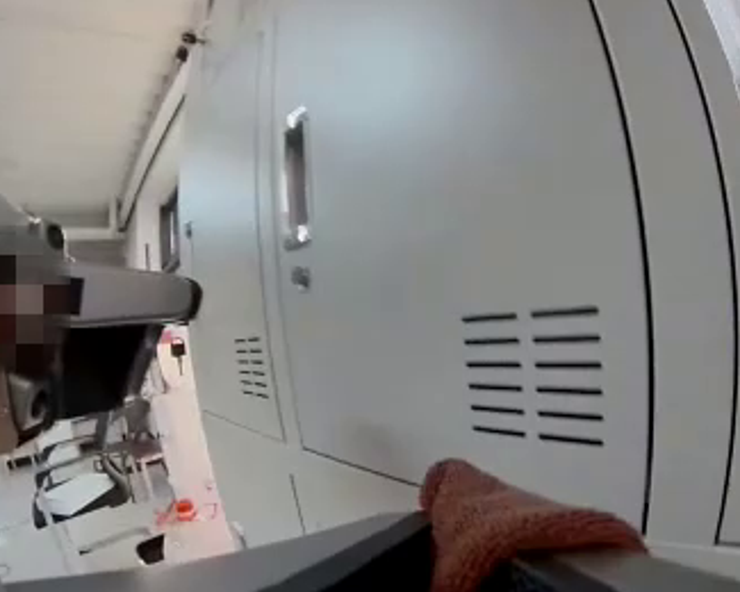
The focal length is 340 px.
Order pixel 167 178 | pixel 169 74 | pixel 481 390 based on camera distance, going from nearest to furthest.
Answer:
1. pixel 481 390
2. pixel 169 74
3. pixel 167 178

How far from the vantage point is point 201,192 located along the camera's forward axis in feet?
1.477

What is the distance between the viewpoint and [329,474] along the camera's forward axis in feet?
0.858

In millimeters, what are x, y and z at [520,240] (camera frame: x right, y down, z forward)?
(64, -26, 140)

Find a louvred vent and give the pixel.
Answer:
[533,370]

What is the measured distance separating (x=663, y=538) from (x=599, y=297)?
0.110 m

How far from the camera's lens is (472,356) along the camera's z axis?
160 millimetres

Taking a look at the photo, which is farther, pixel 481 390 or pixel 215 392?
pixel 215 392

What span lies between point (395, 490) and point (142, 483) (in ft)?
9.628

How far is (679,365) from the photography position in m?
0.092

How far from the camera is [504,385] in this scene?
147 millimetres

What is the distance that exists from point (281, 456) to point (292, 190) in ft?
0.800

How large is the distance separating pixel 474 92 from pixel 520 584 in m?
0.195

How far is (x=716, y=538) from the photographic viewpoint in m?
0.072

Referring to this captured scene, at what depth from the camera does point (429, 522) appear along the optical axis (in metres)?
0.090

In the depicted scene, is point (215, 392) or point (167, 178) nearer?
point (215, 392)

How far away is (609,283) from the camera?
11.3 centimetres

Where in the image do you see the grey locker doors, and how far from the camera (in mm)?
(447, 167), 168 mm

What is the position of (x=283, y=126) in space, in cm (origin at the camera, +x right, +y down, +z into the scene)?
(-7.6, -14.4, 28.8)
